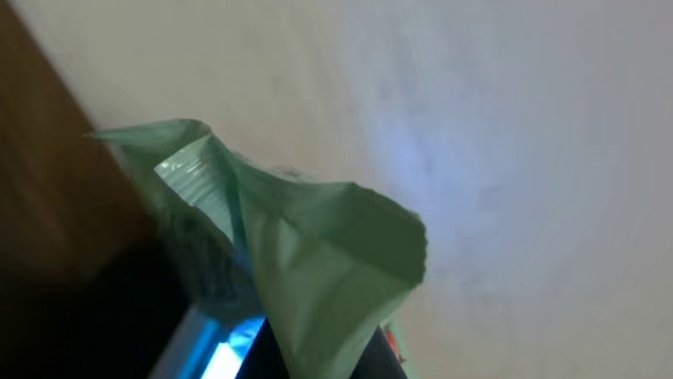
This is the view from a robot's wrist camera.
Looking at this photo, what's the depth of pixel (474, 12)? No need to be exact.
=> 18 cm
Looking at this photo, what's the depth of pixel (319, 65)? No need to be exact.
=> 20 cm
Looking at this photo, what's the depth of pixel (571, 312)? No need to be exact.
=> 27 cm
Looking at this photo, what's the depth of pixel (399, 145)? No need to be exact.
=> 22 cm
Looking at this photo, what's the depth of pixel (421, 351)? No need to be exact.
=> 29 cm
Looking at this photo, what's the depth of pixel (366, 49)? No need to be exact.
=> 19 cm
